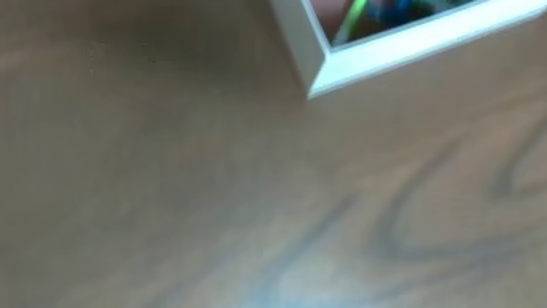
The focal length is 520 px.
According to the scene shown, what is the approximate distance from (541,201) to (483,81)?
98 mm

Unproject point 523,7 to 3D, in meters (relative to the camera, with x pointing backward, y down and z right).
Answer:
(-0.351, -0.097, 0.166)

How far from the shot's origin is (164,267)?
358 mm

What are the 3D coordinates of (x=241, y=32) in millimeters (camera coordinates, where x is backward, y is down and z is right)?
(-384, -88, -24)

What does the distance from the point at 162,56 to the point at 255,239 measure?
0.483ft

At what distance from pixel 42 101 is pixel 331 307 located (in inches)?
9.84

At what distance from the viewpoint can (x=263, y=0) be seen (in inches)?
15.29

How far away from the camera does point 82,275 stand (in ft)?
1.16

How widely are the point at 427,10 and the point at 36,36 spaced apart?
0.28 meters

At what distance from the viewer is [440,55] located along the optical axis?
15.38 inches

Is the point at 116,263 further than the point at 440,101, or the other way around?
the point at 440,101

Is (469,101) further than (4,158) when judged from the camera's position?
Yes

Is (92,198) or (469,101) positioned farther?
(469,101)

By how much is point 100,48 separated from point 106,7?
1.24 inches

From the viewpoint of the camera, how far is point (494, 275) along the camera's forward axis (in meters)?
0.37

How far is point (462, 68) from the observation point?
0.39 m

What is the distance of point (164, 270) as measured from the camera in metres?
0.36

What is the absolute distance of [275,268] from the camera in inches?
14.29

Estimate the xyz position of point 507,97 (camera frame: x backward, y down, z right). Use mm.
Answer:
(-390, -42, 174)

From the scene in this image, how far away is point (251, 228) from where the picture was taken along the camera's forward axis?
36.6 centimetres

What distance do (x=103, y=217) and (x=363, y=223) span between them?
0.18 metres
